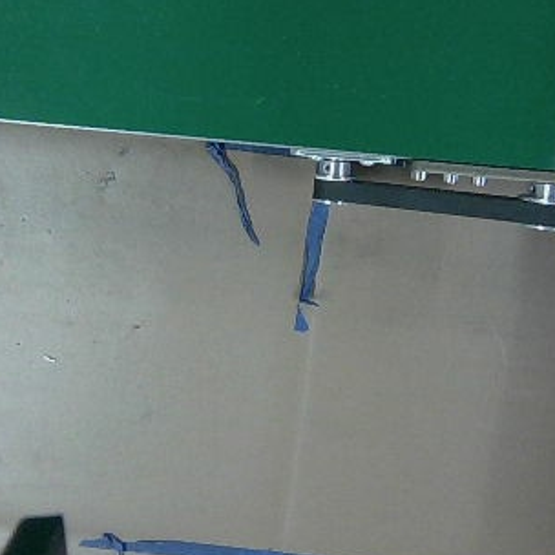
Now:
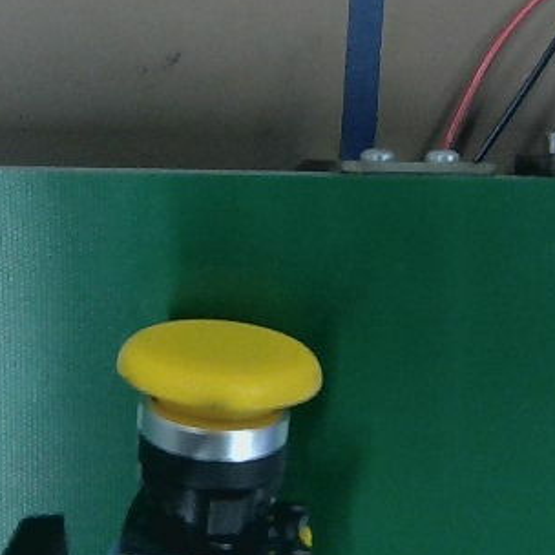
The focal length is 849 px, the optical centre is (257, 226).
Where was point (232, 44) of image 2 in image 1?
out of view
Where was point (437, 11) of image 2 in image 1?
out of view
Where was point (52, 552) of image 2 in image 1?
on the gripper
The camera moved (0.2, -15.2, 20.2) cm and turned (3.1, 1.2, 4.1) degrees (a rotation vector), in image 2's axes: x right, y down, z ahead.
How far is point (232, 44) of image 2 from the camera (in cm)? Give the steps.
Same point in image 1: out of view, so can't triangulate
Estimated depth ~ 24.9 cm
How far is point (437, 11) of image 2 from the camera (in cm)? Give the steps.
Same point in image 1: out of view, so can't triangulate
Estimated depth ~ 24.9 cm
